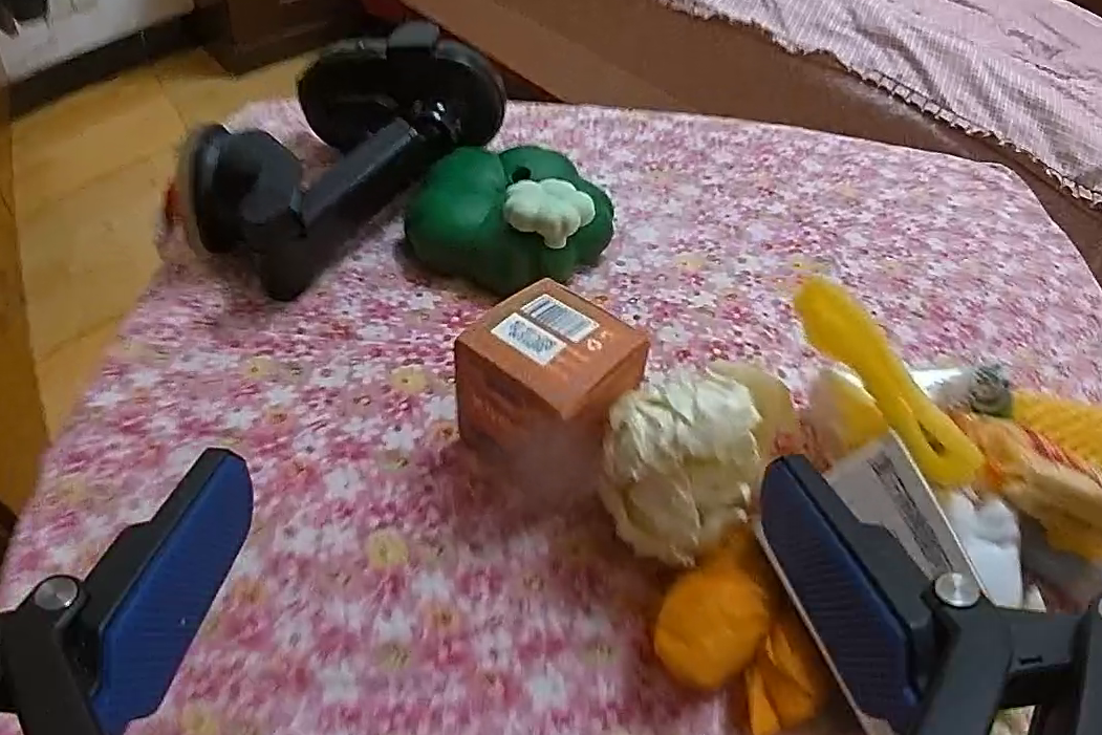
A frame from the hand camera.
1. Should the camera swing right or left to bring the orange wrapper toward the centre of the view?
right
2. Would nudging the camera rightward bring the orange wrapper closer to the middle of the view?
yes
